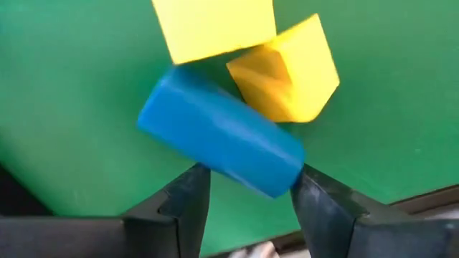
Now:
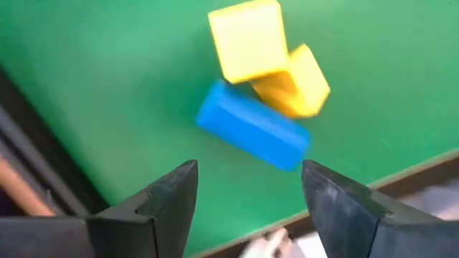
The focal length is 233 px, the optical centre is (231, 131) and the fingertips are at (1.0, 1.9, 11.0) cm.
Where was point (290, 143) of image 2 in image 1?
[274, 160]
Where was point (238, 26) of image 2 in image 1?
out of view
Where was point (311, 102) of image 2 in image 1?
[312, 97]
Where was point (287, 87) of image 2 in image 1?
[276, 72]
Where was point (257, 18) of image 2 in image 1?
out of view
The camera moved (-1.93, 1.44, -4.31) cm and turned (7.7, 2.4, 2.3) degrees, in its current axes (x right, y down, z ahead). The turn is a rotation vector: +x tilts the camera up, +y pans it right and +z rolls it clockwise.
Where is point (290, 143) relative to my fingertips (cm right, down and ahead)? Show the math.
In image 1: (274, 160)
Lens distortion: small
Without the rotation = (274, 160) rotated by (-7.7, -2.4, -2.3) degrees = (267, 191)
Disparity in y = 191 - 143 = 48 px
Pixels from centre = 191 - 131 = 60 px
Depth = (focal length · move down - pixels from centre · move ahead) / disparity = (233 · 1.44 - 60 · (-4.31)) / 48 = (335.52 - (-258.6)) / 48 = 594.12 / 48 = 12.4 cm
Right of the camera = (x - centre x) · depth / focal length = (290 - 231) · 12.4 / 233 = 3.1 cm
Down from the camera = (y - centre y) · depth / focal length = (143 - 131) · 12.4 / 233 = 0.6 cm
Offset = (right, down, depth) - fingertips = (3.1, 0.6, 12.4) - (1.0, 1.9, 11.0) = (2.1, -1.3, 1.4) cm
Would closing now pinch that exact spot? no
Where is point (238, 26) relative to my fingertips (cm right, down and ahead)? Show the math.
In image 1: out of view, so can't triangulate
Depth ≈ 10.5 cm
Right of the camera = (x - centre x) · depth / focal length = (238 - 231) · 10.5 / 233 = 0.3 cm
Down from the camera = (y - centre y) · depth / focal length = (26 - 131) · 10.5 / 233 = -4.7 cm
Offset = (right, down, depth) - fingertips = (0.3, -4.7, 10.5) - (1.0, 1.9, 11.0) = (-0.7, -6.6, -0.5) cm
Would closing now pinch that exact spot? no
